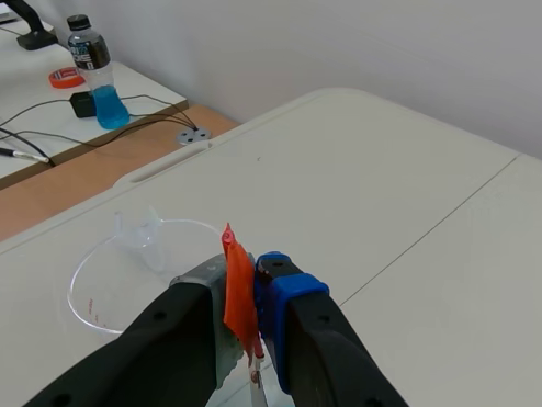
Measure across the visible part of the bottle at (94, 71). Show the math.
Actual size: about 6.0 cm
Edge pixels: (83, 76), (111, 65)
Apparent size = sqrt((111 - 83)^2 + (76 - 65)^2) = 30 px
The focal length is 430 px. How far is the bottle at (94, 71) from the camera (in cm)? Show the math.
Distance = focal length * actual size / apparent size = 430 * 6.0 / 30 = 86.0 cm
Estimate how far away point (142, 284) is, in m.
0.358
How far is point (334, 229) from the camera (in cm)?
39.9
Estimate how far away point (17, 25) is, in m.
1.425
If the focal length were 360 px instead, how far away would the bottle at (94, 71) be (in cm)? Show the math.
Distance = focal length * actual size / apparent size = 360 * 6.0 / 30 = 72.0 cm
